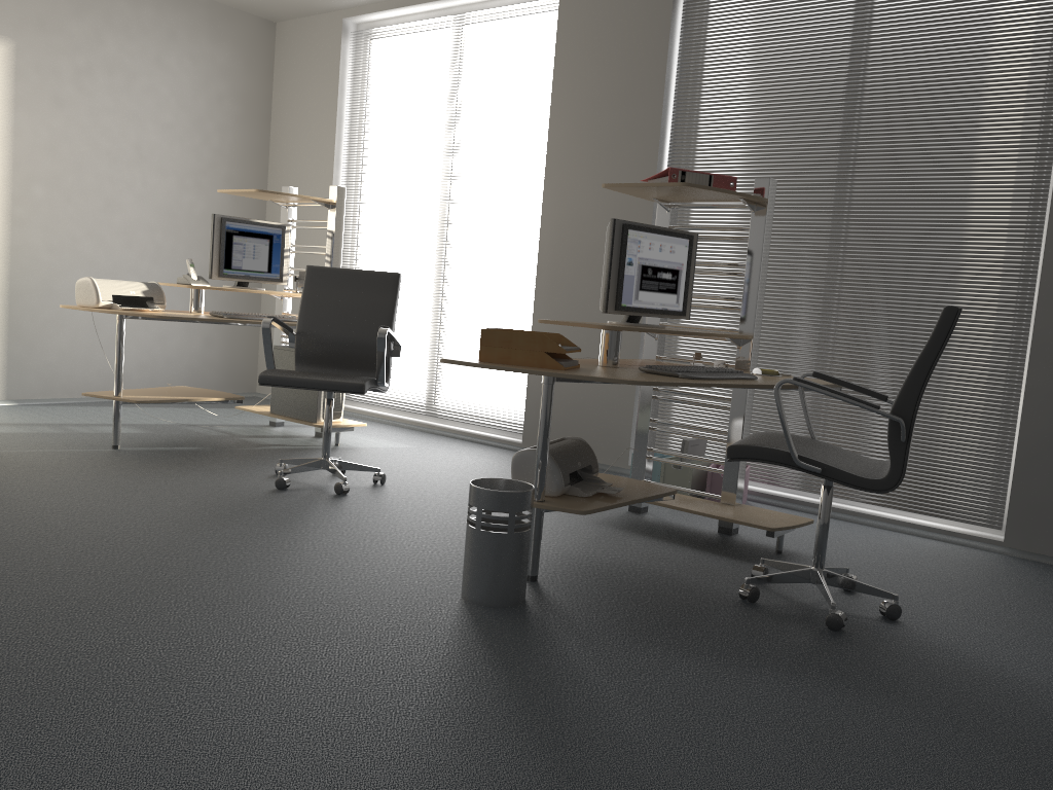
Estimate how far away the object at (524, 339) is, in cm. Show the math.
Edges: (480, 339), (577, 346)
Actual span ~ 34.5 cm
Span in the image = sqrt((577 - 480)**2 + (346 - 339)**2) = 97 px
Focal length ~ 910 px
Depth = focal length * actual span / span in the image = 910 * 34.5 / 97 = 323.7 cm
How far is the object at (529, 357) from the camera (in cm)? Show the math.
Edges: (479, 354), (579, 363)
Actual span ~ 35.6 cm
Span in the image = sqrt((579 - 479)**2 + (363 - 354)**2) = 100 px
Depth = focal length * actual span / span in the image = 910 * 35.6 / 100 = 324.0 cm
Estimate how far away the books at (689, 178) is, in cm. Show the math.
Edges: (642, 180), (735, 189)
Actual span ~ 39.9 cm
Span in the image = sqrt((735 - 642)**2 + (189 - 180)**2) = 93 px
Depth = focal length * actual span / span in the image = 910 * 39.9 / 93 = 390.4 cm
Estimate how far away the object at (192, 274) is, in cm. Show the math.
Edges: (176, 281), (209, 282)
Actual span ~ 18.6 cm
Span in the image = sqrt((209 - 176)**2 + (282 - 281)**2) = 33 px
Depth = focal length * actual span / span in the image = 910 * 18.6 / 33 = 512.9 cm
